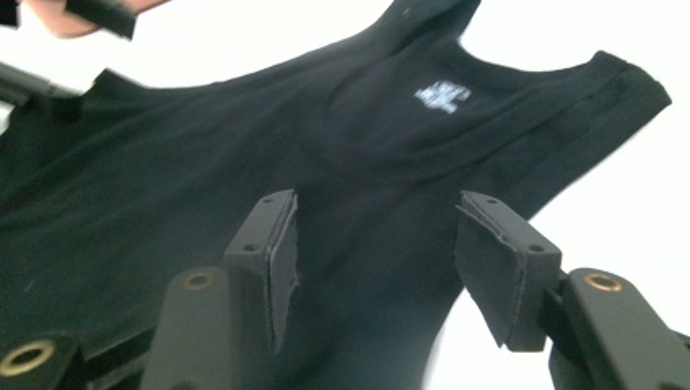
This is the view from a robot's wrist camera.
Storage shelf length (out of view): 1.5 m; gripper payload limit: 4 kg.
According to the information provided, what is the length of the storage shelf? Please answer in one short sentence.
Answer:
The storage shelf is 1.5 m long.
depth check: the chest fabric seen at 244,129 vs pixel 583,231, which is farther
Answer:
The chest fabric seen at 244,129.
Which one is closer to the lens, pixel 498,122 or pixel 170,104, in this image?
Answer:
Pixel 498,122.
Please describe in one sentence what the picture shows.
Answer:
A dark sleeveless garment lies on a white surface beneath the open jaws of a gripper, with parts of other dark equipment at the left edge.
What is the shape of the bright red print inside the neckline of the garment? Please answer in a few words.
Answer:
The print is whitish, not red.
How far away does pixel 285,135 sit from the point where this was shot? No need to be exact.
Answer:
22 cm.
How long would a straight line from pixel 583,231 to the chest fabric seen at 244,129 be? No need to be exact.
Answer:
19 cm.
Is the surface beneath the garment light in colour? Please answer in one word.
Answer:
Yes
